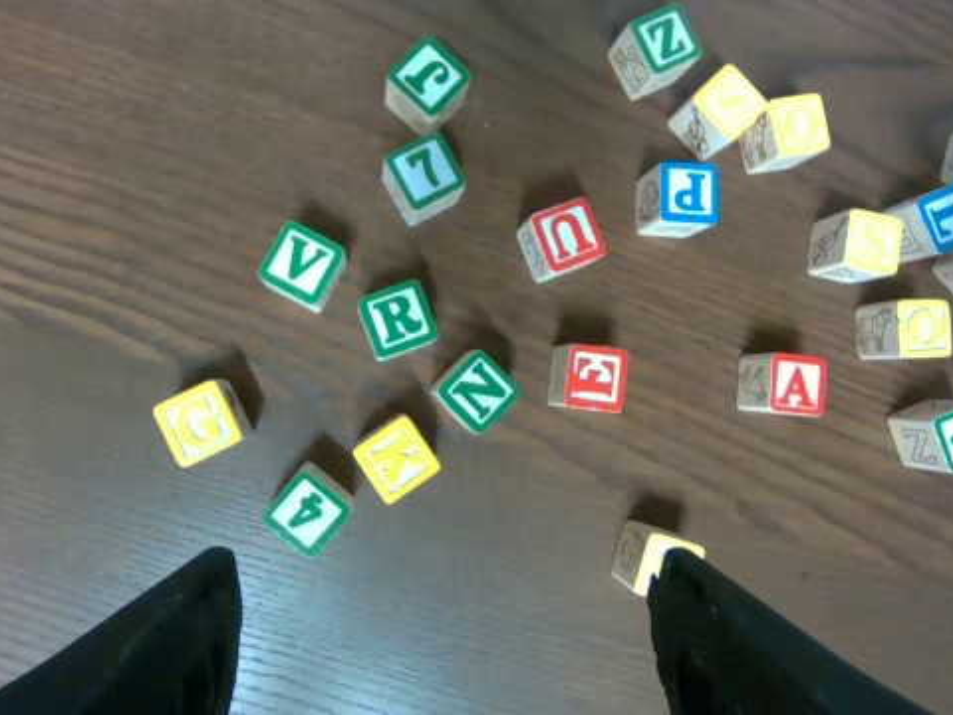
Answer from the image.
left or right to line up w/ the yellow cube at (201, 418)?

Left

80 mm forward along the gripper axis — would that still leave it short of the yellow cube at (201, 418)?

Yes

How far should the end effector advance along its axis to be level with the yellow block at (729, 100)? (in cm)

~27.5 cm

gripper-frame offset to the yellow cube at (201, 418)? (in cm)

Left: 10.6 cm; down: 7.7 cm; forward: 17.3 cm

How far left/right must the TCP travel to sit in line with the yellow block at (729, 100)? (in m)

Right: 0.144 m

